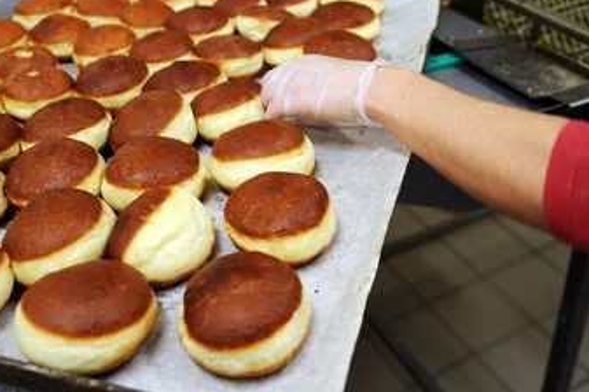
- Please work out how wide the baked donut at (86, 317) is.
- 0.095 m
- Any idea how far the clear plastic glove at (320, 90) is from the baked donut at (86, 317)?
- Somewhere around 0.282 m.
